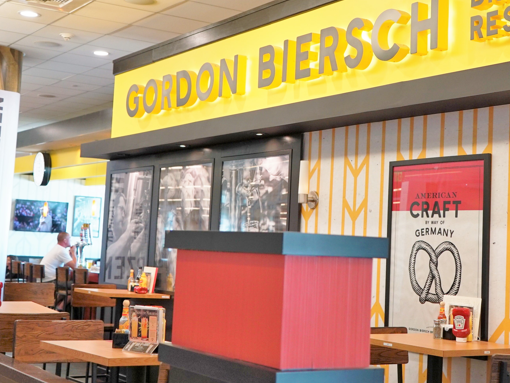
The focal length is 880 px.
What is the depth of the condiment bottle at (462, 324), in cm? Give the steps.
Opposite edges: (461, 306), (461, 342)
Real size ≈ 19.6 cm
Apparent size = 342 − 306 = 36 px
Depth = focal length × real size / apparent size = 880 × 19.6 / 36 = 479.1 cm
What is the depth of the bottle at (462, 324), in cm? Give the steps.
Opposite edges: (461, 306), (461, 342)
Real size ≈ 19.7 cm
Apparent size = 342 − 306 = 36 px
Depth = focal length × real size / apparent size = 880 × 19.7 / 36 = 481.6 cm
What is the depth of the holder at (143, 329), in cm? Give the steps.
Opposite edges: (144, 305), (144, 353)
Real size ≈ 20.8 cm
Apparent size = 353 − 305 = 48 px
Depth = focal length × real size / apparent size = 880 × 20.8 / 48 = 381.3 cm
